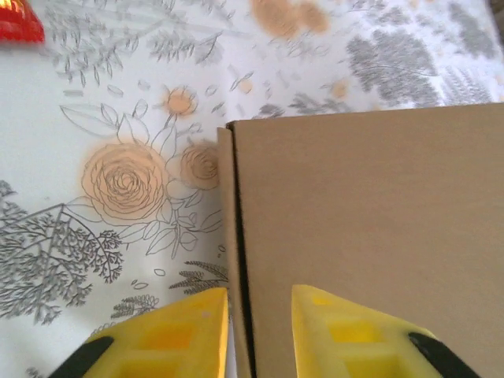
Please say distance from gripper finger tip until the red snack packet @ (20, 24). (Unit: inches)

Roughly 5.9 in.

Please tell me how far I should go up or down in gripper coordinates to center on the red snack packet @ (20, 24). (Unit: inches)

3.1 in up.

